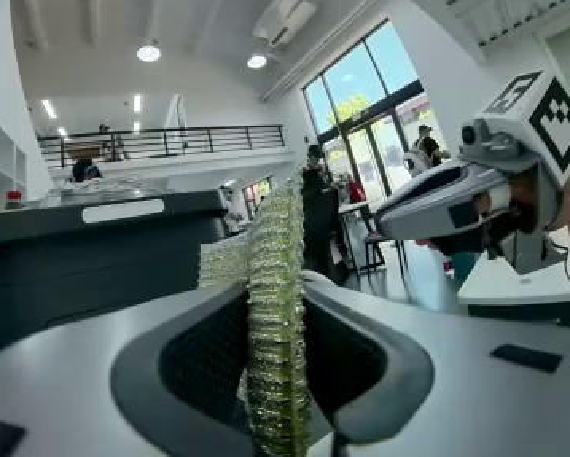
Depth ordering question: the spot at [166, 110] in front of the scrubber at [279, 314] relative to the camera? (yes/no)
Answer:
No.
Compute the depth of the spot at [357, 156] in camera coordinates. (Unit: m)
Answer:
Approx. 5.908 metres.
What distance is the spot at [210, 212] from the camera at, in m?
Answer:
Approx. 0.500 metres.
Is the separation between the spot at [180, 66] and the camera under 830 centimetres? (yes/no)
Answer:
Yes.
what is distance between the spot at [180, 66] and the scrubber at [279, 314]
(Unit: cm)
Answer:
Approx. 662.5 centimetres.
